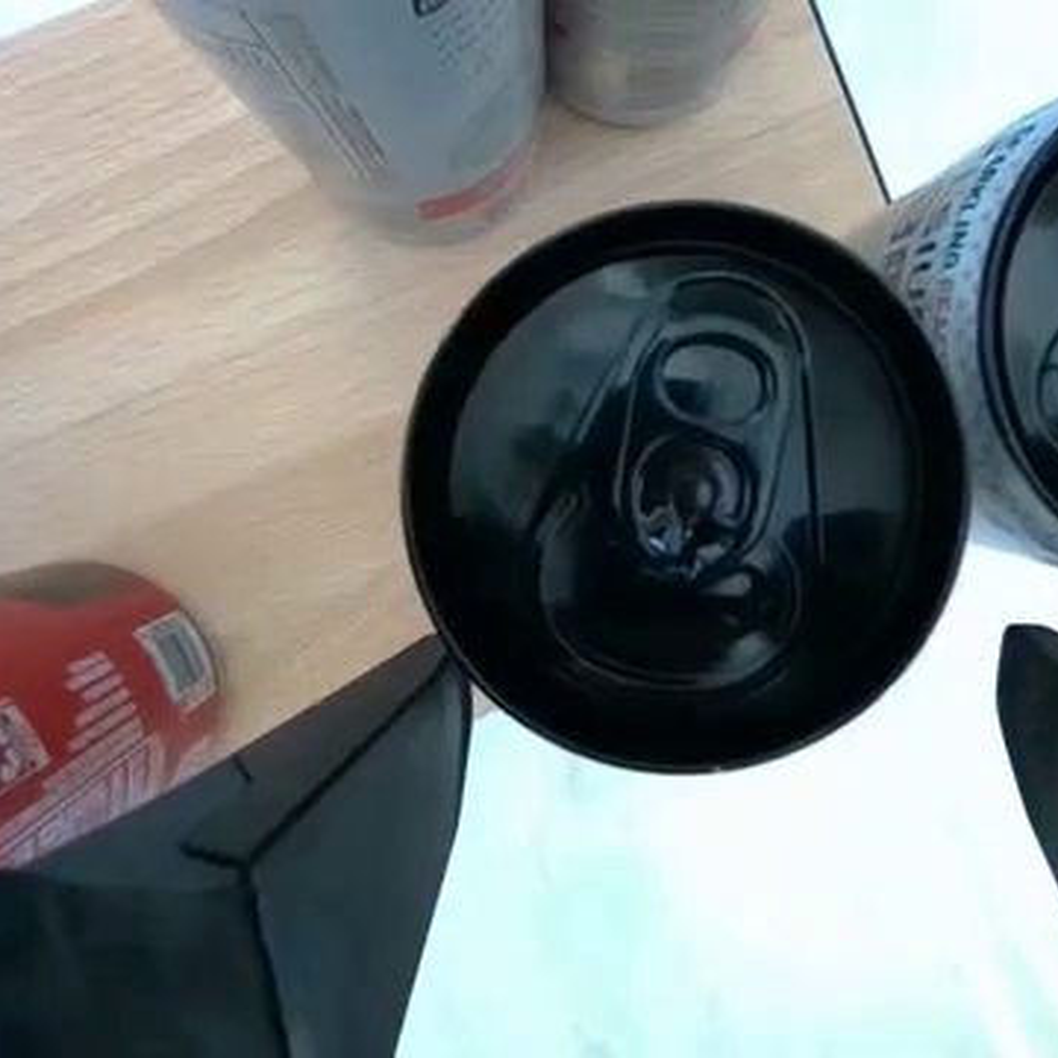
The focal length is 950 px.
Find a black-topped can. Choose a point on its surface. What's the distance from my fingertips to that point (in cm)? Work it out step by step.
Where the fingertips would meet: at (736, 692), depth ~ 10.9 cm
Black-topped can: at (686, 489), depth ~ 8.9 cm
Ahead = object depth - fingertip depth = 8.9 - 10.9 = -2.0 cm
Right of the fingertips ~ -0.7 cm
Down from the fingertips ~ -2.2 cm
Distance = sqrt(ahead**2 + right**2 + down**2) = sqrt((-2.0)**2 + (-0.7)**2 + (-2.2)**2) = 3.1 cm
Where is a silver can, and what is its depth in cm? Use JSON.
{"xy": [392, 86], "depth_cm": 12.9}
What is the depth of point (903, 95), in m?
0.29
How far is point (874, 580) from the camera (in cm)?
9.2
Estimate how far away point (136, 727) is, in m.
0.19
